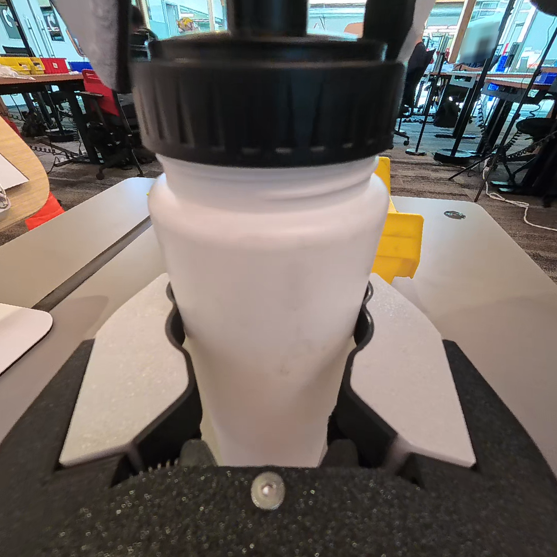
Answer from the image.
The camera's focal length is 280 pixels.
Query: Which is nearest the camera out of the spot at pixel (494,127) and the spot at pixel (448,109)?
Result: The spot at pixel (494,127).
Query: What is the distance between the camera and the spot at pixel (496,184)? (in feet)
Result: About 8.6ft.
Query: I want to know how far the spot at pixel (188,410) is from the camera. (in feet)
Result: About 0.2ft.
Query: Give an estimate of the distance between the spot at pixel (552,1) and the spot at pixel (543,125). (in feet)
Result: About 10.7ft.
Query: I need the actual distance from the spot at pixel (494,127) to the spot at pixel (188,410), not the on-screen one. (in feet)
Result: About 13.6ft.
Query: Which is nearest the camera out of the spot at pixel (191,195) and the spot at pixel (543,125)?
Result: The spot at pixel (191,195).
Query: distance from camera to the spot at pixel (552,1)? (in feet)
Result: About 0.7ft.
